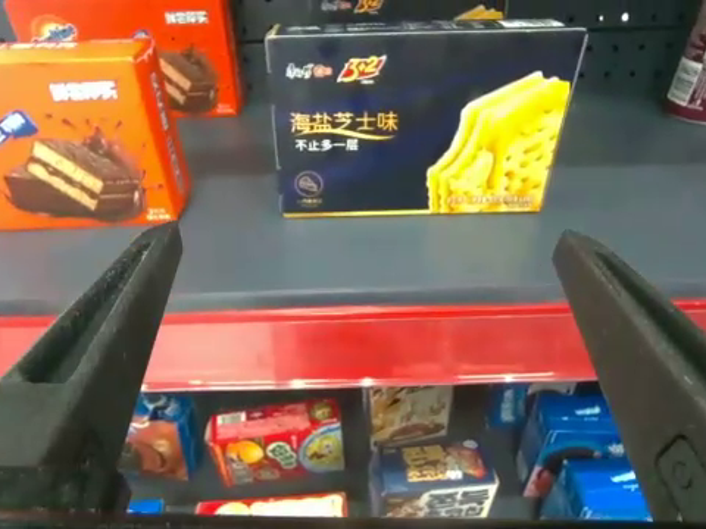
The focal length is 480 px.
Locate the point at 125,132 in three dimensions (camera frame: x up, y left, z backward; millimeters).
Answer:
(71, 122, -253)

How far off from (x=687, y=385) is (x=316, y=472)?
585 millimetres

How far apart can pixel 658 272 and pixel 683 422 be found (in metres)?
0.216

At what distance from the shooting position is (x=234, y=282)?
248mm

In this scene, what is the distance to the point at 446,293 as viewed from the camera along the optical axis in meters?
0.246

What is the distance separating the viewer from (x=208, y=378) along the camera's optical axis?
245mm

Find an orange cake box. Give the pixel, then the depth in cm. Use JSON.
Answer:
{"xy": [21, 135], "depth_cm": 25.4}

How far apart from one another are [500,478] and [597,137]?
40.8 centimetres

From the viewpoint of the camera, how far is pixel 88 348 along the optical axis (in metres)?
0.080

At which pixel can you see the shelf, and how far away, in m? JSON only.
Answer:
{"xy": [346, 257], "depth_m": 0.267}

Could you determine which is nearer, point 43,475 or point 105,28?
point 43,475

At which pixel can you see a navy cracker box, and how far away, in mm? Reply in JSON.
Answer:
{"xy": [427, 121], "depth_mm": 263}

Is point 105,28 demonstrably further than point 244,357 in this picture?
Yes

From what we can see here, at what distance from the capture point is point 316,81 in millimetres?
246

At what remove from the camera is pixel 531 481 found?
549mm

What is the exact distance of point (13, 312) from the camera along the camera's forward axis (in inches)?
9.52

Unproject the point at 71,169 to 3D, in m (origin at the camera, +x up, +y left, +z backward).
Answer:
(0.055, 0.162, -0.268)

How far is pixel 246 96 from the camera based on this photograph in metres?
0.472

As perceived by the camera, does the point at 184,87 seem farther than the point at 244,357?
Yes

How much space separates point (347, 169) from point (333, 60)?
0.060 meters
